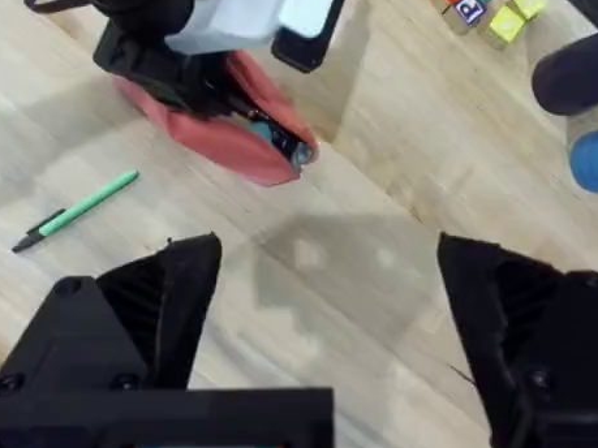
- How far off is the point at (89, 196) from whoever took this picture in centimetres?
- 51.3 centimeters
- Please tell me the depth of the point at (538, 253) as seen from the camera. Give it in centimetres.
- 54.4 centimeters
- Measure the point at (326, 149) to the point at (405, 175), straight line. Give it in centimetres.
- 9.5 centimeters
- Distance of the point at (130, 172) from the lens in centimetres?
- 51.0 centimeters
